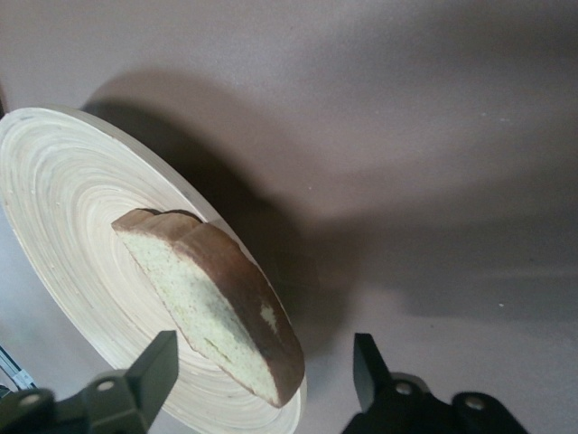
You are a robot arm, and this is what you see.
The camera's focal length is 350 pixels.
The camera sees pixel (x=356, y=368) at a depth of 14.3 cm.
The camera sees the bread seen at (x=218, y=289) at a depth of 14.4 cm.
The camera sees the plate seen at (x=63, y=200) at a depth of 28.4 cm.
